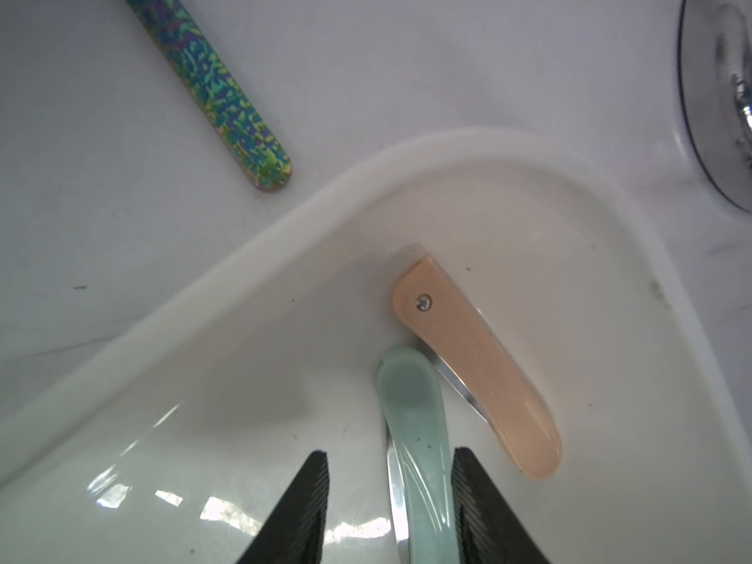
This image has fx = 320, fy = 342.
> What's the distance to the mint-green knife at [419, 440] from the camera position?
Options: 218mm | 113mm
113mm
> Quick check: the peach knife at [472, 372] wider than 50mm?
Options: Yes | No
No
